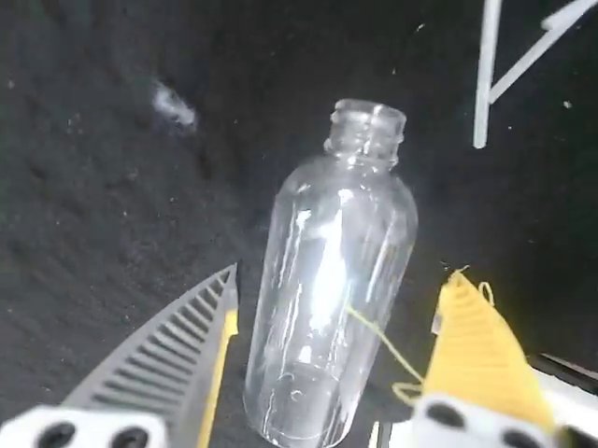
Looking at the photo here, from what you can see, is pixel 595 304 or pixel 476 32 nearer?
pixel 476 32

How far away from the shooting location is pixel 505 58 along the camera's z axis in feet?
0.420

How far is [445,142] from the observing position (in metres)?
0.139

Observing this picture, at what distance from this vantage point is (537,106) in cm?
13.4

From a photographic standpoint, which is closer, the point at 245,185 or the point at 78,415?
the point at 78,415

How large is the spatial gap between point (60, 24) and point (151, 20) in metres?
0.027

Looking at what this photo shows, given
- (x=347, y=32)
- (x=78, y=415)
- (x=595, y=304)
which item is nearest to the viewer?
(x=78, y=415)

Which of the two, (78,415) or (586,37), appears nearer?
(78,415)

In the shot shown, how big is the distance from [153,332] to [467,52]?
11.7 cm

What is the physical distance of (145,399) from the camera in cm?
8.2

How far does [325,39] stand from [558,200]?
0.318 feet

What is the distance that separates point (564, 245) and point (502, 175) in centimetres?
3.9

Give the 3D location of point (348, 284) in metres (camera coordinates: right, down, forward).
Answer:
(0.016, 0.017, 0.108)

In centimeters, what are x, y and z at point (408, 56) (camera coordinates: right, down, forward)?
(3.6, -4.8, 12.8)

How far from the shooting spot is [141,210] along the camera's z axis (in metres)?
0.148

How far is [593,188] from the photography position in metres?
0.146

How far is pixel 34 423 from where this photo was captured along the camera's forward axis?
0.233 feet

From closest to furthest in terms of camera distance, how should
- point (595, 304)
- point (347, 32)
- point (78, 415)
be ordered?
point (78, 415) → point (347, 32) → point (595, 304)

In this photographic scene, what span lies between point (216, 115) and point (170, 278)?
0.213ft

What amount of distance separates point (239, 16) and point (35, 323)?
14.0 centimetres

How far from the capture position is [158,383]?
0.282ft

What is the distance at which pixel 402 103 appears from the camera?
0.438 feet

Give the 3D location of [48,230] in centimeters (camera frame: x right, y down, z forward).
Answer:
(-8.5, 0.4, 15.1)
